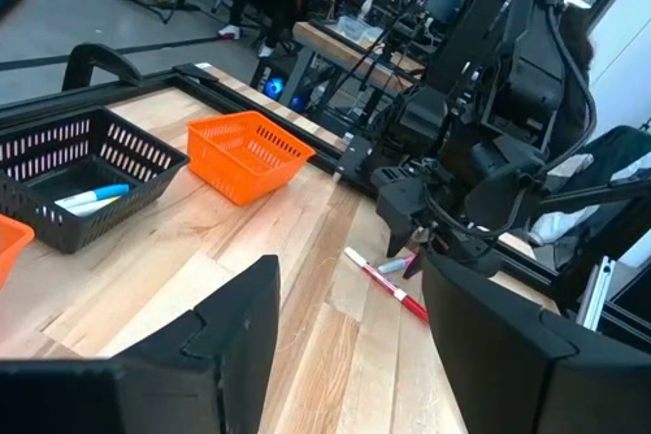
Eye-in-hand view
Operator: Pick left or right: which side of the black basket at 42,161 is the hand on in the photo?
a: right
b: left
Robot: a
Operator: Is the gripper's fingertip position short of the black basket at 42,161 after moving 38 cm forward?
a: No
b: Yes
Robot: a
